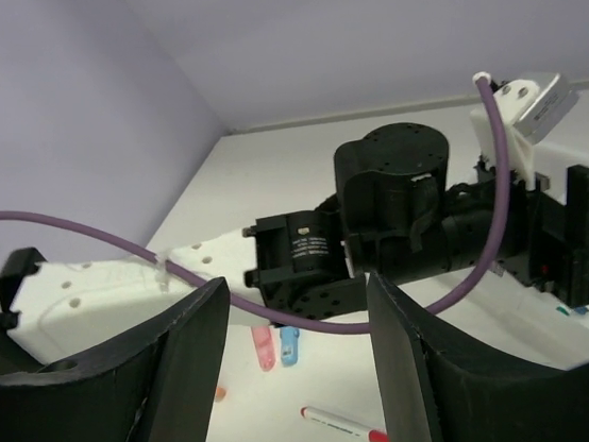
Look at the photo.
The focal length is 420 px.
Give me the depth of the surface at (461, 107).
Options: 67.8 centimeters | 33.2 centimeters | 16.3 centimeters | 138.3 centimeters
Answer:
67.8 centimeters
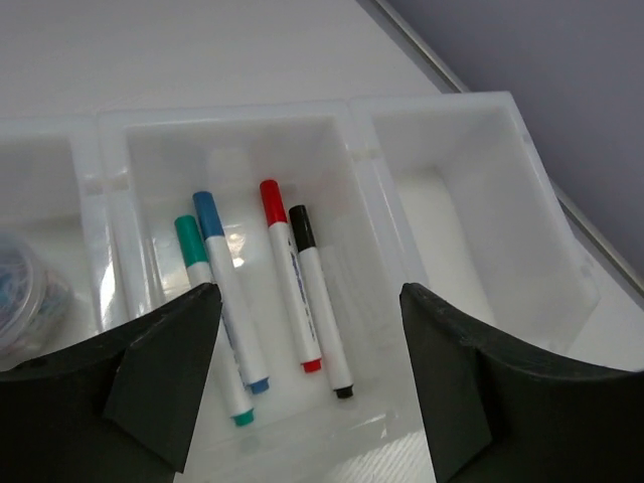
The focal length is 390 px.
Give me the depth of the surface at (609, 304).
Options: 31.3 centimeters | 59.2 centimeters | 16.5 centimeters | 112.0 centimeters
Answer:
31.3 centimeters
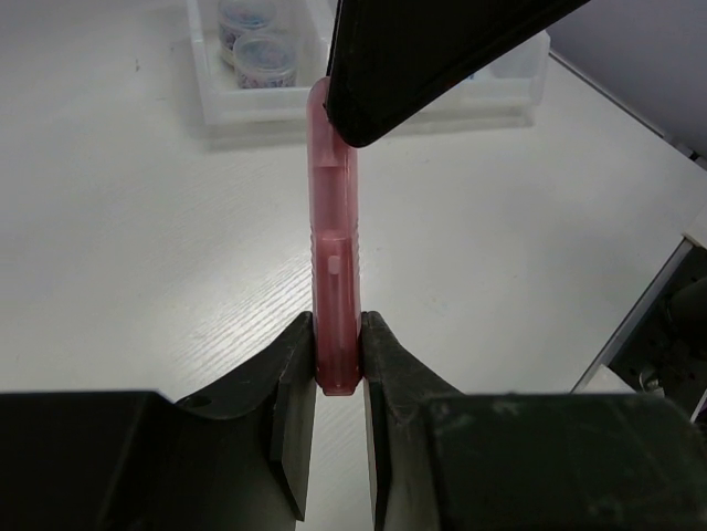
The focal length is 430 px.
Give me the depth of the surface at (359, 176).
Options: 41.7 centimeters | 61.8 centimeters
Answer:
41.7 centimeters
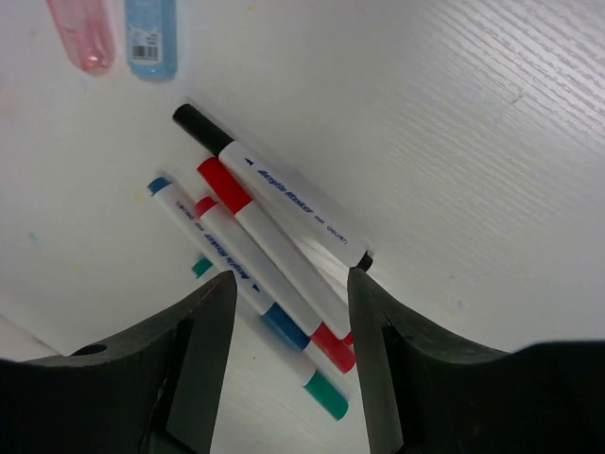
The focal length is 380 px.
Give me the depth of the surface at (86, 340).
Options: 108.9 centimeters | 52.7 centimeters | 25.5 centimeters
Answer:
25.5 centimeters
